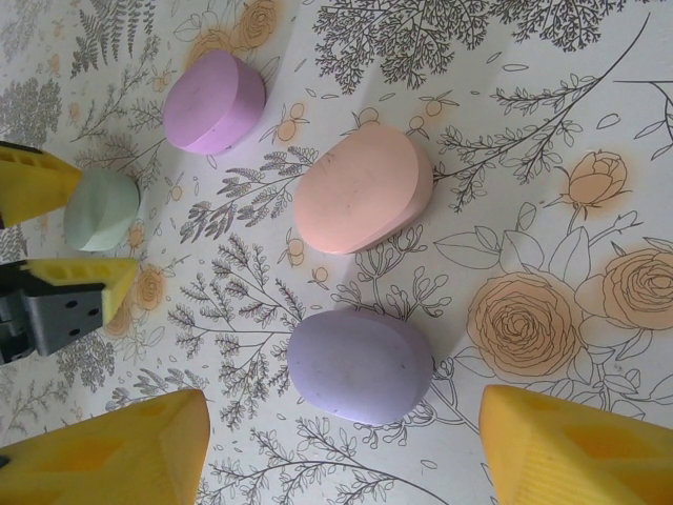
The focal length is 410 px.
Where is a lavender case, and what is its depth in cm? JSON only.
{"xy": [359, 365], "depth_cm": 15.4}
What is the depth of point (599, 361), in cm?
13.7
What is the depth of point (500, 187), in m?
0.156
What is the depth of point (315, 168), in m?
0.170
